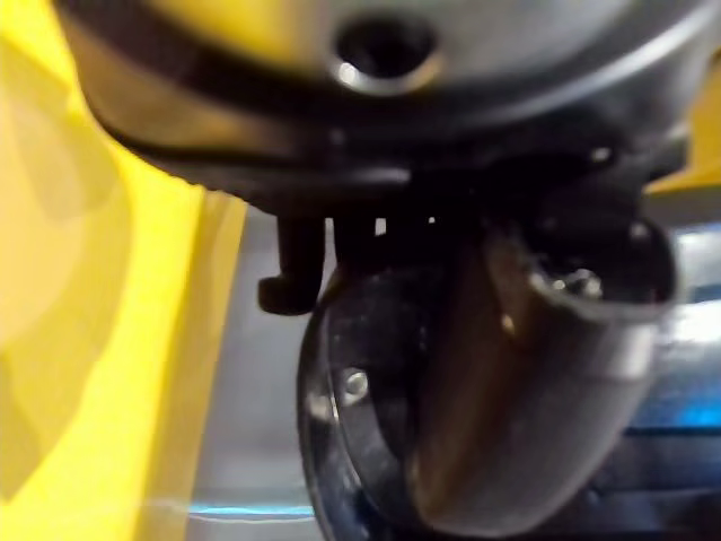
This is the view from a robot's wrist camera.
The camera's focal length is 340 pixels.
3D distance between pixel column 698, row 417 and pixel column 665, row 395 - 0.016 m
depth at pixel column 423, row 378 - 0.074 m
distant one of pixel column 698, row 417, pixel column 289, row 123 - pixel column 698, row 417
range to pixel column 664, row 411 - 0.091 m
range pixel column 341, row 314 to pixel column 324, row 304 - 0.005 m
